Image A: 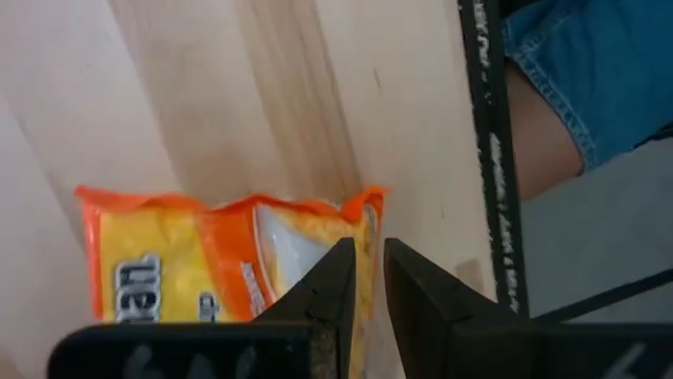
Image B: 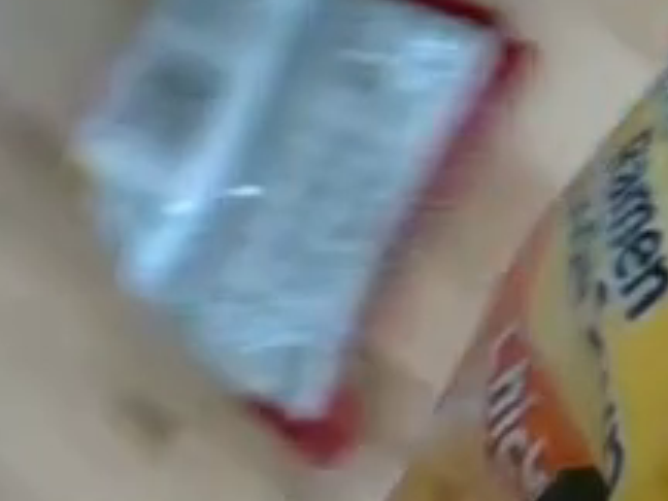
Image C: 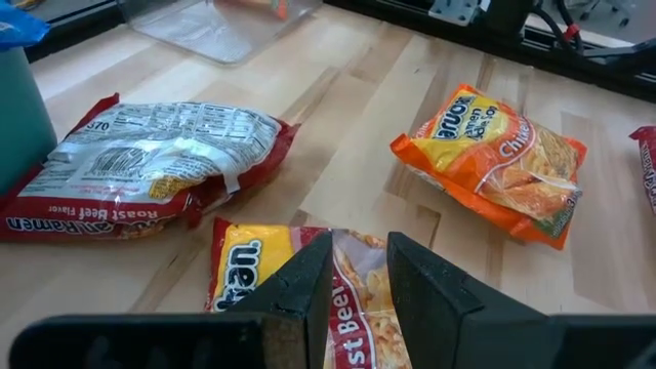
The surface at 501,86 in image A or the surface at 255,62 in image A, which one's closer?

the surface at 255,62 in image A

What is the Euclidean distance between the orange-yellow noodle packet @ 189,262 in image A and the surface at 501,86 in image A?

about 7.0 inches

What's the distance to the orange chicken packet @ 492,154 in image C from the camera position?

about 8.6 inches

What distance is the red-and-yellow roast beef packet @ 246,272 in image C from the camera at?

about 5.9 inches

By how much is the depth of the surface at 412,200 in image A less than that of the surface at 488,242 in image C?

1.3 inches

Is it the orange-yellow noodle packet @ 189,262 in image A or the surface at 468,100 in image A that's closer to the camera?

the orange-yellow noodle packet @ 189,262 in image A

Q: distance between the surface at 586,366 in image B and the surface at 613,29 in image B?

about 9.1 inches

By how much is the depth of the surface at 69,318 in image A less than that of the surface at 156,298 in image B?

5.3 inches

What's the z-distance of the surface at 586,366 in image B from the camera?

about 4.0 inches

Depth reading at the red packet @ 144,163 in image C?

about 6.7 inches

